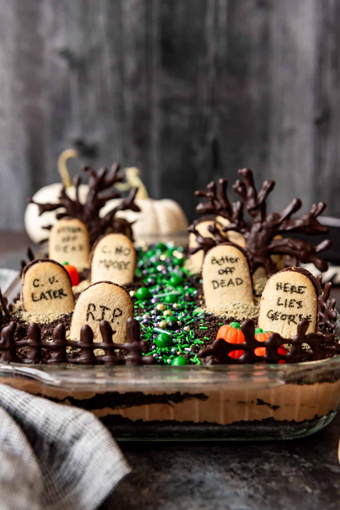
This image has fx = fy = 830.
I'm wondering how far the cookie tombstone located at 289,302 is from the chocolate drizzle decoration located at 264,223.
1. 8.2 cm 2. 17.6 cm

2

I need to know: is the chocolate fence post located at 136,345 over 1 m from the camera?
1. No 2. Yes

1

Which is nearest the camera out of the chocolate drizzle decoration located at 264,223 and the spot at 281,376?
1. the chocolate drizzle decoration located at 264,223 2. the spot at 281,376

2

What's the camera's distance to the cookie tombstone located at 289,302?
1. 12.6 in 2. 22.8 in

2

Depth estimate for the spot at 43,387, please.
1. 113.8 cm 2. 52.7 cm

2

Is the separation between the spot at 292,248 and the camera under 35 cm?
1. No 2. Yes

1

